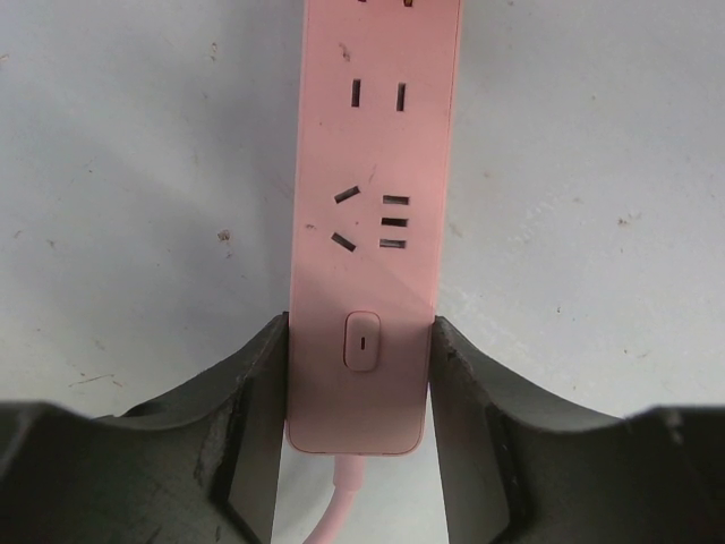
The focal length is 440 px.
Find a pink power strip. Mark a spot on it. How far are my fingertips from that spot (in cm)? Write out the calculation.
Where the fingertips would meet: at (360, 328), depth ~ 14.9 cm
Pink power strip: at (378, 62), depth ~ 12.3 cm
Forward = object depth - fingertip depth = 12.3 - 14.9 = -2.6 cm
Right of the fingertips ~ 0.5 cm
Down from the fingertips ~ -7.7 cm
Straight-line distance = sqrt(forward**2 + right**2 + down**2) = sqrt((-2.6)**2 + 0.5**2 + (-7.7)**2) = 8.1 cm
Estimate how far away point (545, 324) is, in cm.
16.6
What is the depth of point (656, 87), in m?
0.157
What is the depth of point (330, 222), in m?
0.129
